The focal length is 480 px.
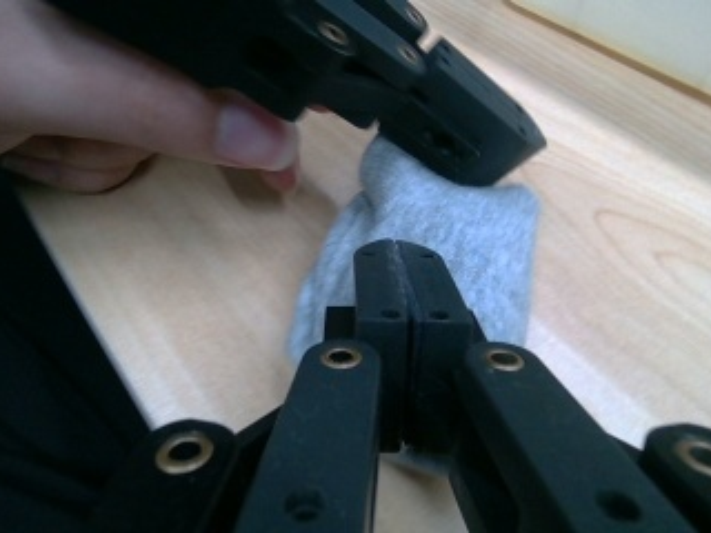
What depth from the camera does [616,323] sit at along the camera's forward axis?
130 millimetres

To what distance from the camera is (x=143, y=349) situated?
12.5 cm

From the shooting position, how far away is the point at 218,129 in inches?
4.21

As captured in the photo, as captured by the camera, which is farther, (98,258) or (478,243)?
(98,258)

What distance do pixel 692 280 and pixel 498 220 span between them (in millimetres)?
74

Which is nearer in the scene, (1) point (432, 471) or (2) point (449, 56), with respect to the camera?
(1) point (432, 471)

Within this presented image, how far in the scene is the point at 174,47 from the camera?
92 millimetres

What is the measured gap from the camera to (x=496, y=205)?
4.49 inches

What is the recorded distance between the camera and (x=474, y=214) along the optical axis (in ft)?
0.348

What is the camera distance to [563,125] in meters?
0.179

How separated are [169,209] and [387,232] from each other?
0.084 m

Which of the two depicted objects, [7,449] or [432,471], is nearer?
[432,471]

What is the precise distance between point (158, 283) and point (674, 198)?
6.45 inches

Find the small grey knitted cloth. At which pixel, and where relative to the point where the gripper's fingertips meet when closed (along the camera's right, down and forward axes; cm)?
(461,238), offset (1.4, -1.2, -1.2)

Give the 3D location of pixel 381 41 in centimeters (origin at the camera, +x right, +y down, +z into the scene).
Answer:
(0.6, -4.9, 10.4)

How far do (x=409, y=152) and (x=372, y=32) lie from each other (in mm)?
32

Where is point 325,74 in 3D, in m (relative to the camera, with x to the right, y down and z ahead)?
(-0.006, -0.039, 0.097)

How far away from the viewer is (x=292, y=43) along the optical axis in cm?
9.2
